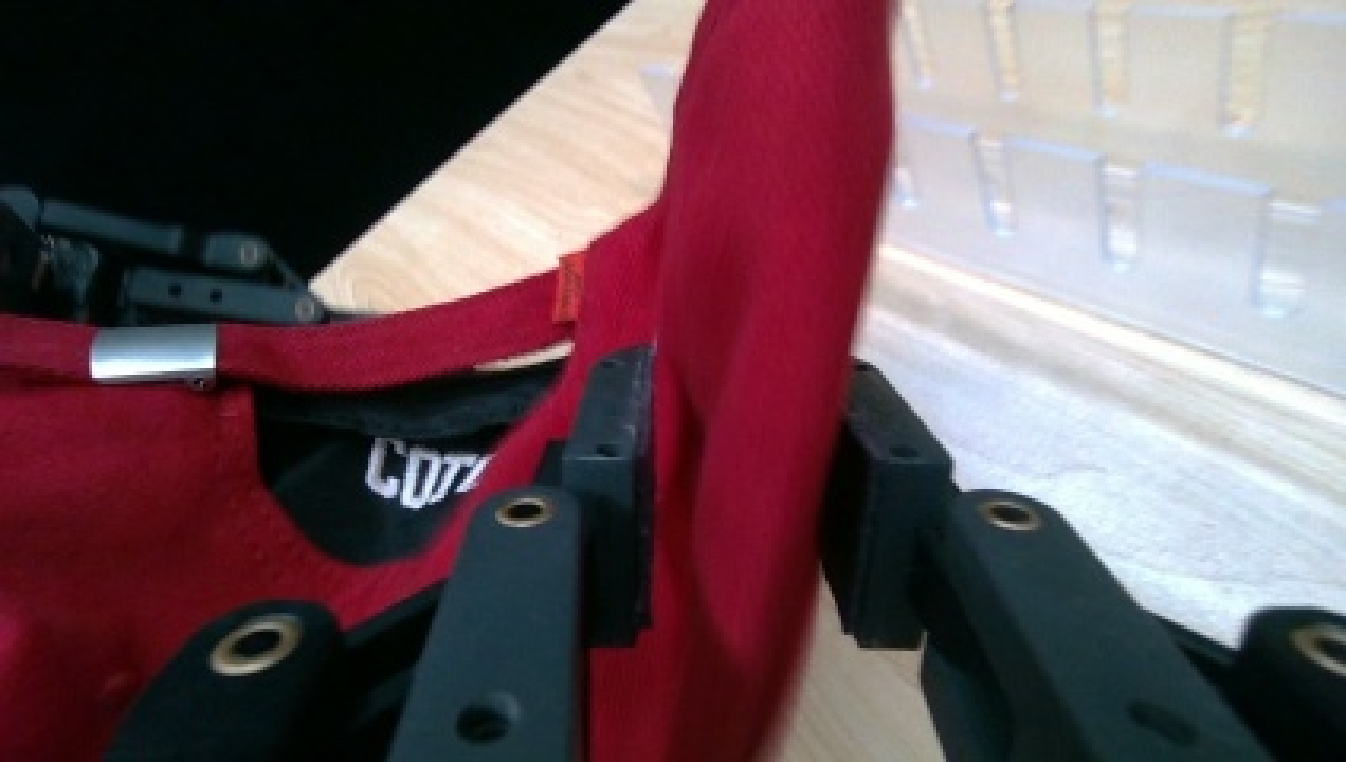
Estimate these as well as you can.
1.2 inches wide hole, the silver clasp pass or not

Yep.

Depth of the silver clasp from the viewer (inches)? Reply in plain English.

Maybe 6.2 inches.

